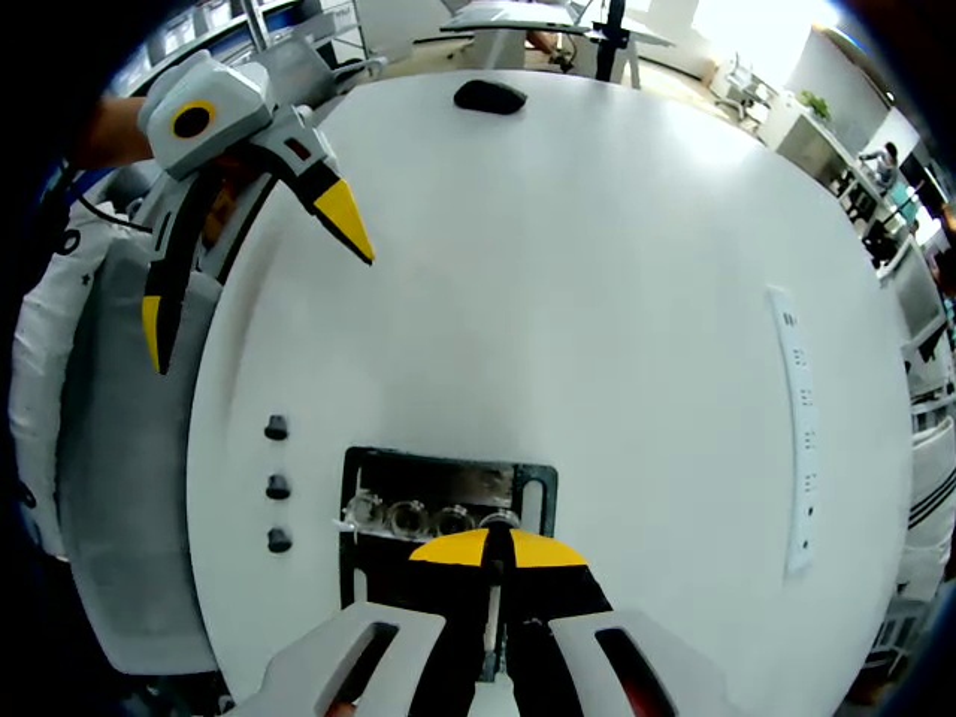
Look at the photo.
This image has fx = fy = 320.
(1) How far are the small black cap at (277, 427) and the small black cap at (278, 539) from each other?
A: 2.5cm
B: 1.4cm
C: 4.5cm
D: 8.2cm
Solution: D
